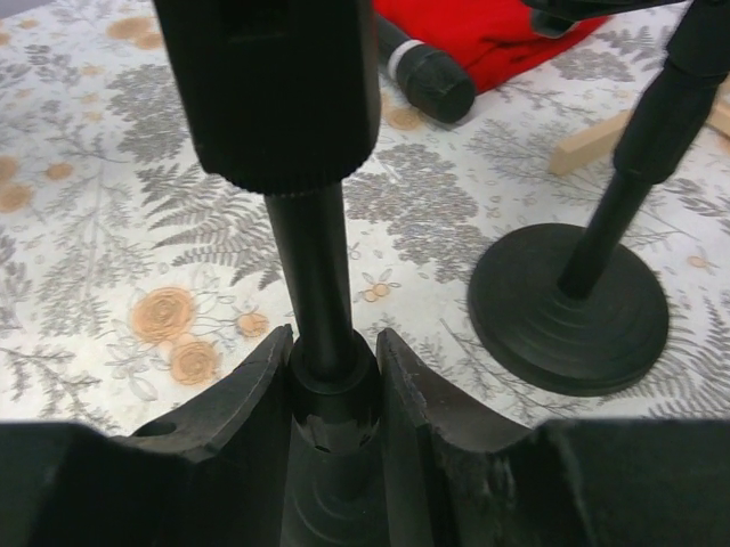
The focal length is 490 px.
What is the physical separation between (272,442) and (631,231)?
1.018 ft

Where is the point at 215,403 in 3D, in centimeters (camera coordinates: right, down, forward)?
(-2.7, 2.3, 8.5)

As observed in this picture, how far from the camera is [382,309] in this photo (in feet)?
0.97

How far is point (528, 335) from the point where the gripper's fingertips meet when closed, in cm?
15.4

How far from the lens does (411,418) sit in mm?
80

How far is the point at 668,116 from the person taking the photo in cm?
18.0

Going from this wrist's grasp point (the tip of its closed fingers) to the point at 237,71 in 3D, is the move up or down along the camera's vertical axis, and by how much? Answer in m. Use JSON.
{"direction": "up", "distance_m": 0.045}

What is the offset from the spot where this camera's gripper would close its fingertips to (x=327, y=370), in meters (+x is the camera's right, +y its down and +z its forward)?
(0.000, 0.003, -0.035)

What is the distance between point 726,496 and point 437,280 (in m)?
0.28

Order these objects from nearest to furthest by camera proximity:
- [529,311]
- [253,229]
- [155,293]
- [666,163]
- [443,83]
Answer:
[666,163] → [529,311] → [155,293] → [253,229] → [443,83]

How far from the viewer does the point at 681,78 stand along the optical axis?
0.559 ft

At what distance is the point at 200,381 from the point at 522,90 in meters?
0.34

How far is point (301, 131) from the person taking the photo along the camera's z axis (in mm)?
67

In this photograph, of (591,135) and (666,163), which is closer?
(666,163)

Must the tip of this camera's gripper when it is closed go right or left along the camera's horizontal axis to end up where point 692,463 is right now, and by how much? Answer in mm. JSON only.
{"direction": "right", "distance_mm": 31}

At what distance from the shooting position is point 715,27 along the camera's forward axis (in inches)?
6.11

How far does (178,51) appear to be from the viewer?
0.188 feet

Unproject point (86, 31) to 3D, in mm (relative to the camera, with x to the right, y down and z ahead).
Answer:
(-290, -252, 495)

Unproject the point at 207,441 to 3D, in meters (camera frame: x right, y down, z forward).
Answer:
(-0.021, 0.023, 0.065)

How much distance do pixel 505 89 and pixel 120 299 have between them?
0.34 metres

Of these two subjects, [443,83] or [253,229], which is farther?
[443,83]

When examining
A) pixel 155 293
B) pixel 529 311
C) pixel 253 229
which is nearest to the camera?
pixel 529 311

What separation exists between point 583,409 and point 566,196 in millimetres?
153

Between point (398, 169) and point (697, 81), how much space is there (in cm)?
21.5

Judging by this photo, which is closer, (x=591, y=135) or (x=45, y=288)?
(x=45, y=288)

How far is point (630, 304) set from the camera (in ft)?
0.91

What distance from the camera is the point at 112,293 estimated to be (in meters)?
0.30
